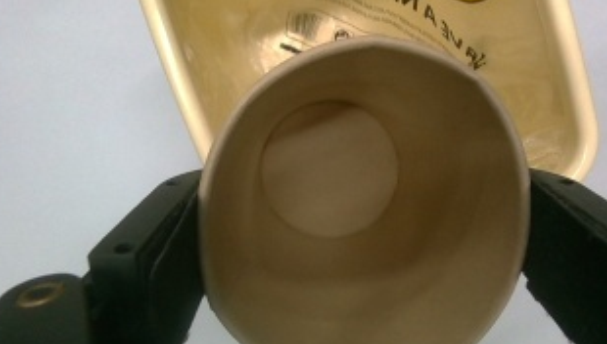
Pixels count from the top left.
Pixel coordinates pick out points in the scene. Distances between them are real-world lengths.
Query: Measure the straight-line distance from pixel (504, 212) to pixel (151, 20).
Result: about 13.8 cm
Query: Does the camera see pixel (151, 20) at a greater distance than pixel (578, 12)?
Result: nope
Query: Could you check which is nearer to the camera, pixel (512, 65) or pixel (173, 36)?
Result: pixel (173, 36)
Query: Of the paper cup at (363, 214) and pixel (408, 100), which is a longer way from the camera?
Result: the paper cup at (363, 214)
Query: Of the two, pixel (153, 2) and pixel (504, 212), which one is farther back?
Result: pixel (153, 2)
Query: Distance between the paper cup at (363, 214) and pixel (153, 2) please
Result: about 11.1 cm
